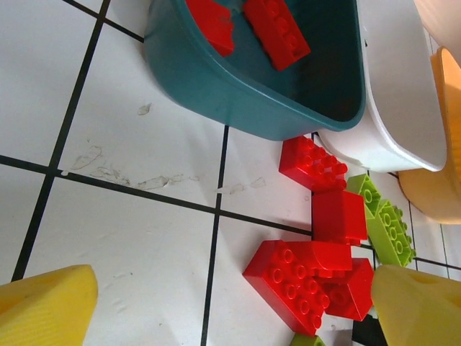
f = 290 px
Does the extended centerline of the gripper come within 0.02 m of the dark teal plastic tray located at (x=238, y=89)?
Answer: nope
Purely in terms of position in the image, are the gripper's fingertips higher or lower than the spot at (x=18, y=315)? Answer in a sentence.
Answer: In the image, the gripper's fingertips appear higher than the spot at (x=18, y=315).
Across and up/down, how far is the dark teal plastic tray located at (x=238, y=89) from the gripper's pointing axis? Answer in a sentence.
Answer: To center the dark teal plastic tray located at (x=238, y=89) on the tool axis, the gripper moves 0.003 m to the right and 0.046 m up.
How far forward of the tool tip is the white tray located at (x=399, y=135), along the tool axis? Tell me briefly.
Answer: 0.263 m.
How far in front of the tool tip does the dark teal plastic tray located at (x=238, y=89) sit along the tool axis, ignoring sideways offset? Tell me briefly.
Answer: 0.083 m.
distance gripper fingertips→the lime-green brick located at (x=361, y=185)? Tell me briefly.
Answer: My estimate: 0.214 m.
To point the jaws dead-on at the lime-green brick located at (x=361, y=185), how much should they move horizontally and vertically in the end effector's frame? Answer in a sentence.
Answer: The sideways and vertical offset from the gripper's axis to the lime-green brick located at (x=361, y=185) is 0.122 m to the right and 0.056 m down.
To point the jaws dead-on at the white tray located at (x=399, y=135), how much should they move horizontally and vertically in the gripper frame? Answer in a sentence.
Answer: The in-plane displacement from the gripper axis to the white tray located at (x=399, y=135) amounts to 0.205 m to the right and 0.038 m down.
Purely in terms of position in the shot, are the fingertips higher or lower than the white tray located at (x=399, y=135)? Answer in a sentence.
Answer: The fingertips are lower in the shot.
